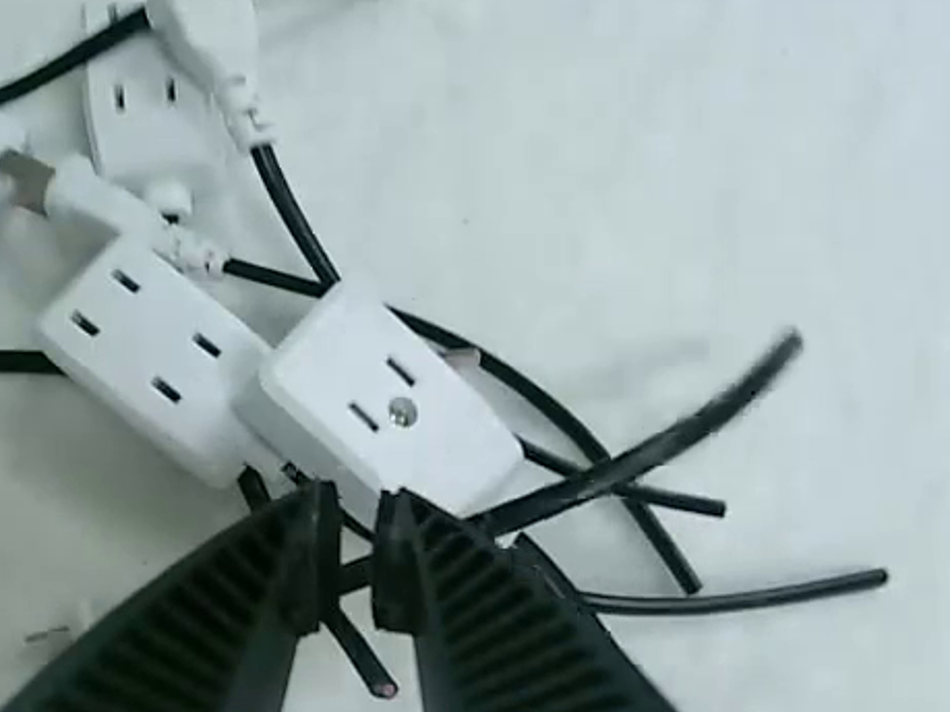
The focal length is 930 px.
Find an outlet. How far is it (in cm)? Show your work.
Location: (133, 328)
Edge pixels: (129, 423), (227, 310)
Span in pixels = sqrt((227 - 129)^2 + (423 - 310)^2) = 150 px
Real span ≈ 3.0 cm
Depth = focal length * real span / span in pixels = 930 * 3.0 / 150 = 18.6 cm
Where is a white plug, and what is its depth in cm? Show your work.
Location: (352, 398)
Edge pixels: (285, 338), (475, 508)
Span in pixels = sqrt((475 - 285)^2 + (508 - 338)^2) = 255 px
Real span ≈ 4.8 cm
Depth = focal length * real span / span in pixels = 930 * 4.8 / 255 = 17.5 cm
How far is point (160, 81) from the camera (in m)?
0.217
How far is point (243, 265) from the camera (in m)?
0.210
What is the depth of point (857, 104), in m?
0.230
